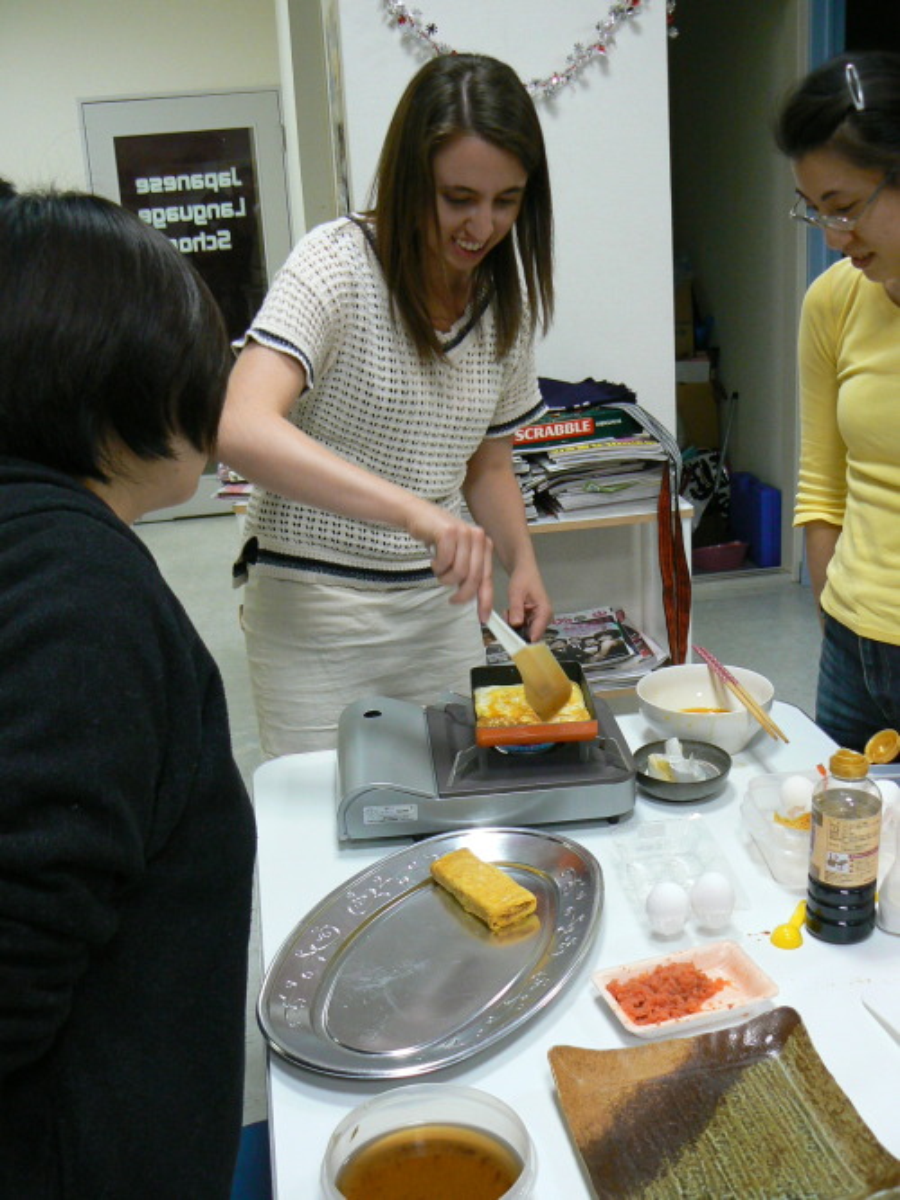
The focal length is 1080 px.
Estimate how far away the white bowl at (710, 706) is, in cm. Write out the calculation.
Edge pixels: (638, 681), (768, 712)
Physical size ≈ 18.6 cm
Size in the image = √((768 − 638)² + (712 − 681)²) = 134 px
Distance = focal length × physical size ÷ size in the image = 1080 × 18.6 ÷ 134 = 149.9 cm
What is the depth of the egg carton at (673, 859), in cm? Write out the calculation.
Edge pixels: (617, 836), (748, 907)
Physical size ≈ 16.2 cm
Size in the image = √((748 − 617)² + (907 − 836)²) = 149 px
Distance = focal length × physical size ÷ size in the image = 1080 × 16.2 ÷ 149 = 117.4 cm
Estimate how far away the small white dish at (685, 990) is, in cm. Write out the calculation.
Edge pixels: (610, 1011), (765, 973)
Physical size ≈ 14.3 cm
Size in the image = √((765 − 610)² + (1011 − 973)²) = 160 px
Distance = focal length × physical size ÷ size in the image = 1080 × 14.3 ÷ 160 = 96.5 cm
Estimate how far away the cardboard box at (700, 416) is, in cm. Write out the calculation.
Edge pixels: (697, 382), (699, 449)
Physical size ≈ 29.4 cm
Size in the image = √((699 − 697)² + (449 − 382)²) = 67 px
Distance = focal length × physical size ÷ size in the image = 1080 × 29.4 ÷ 67 = 473.9 cm
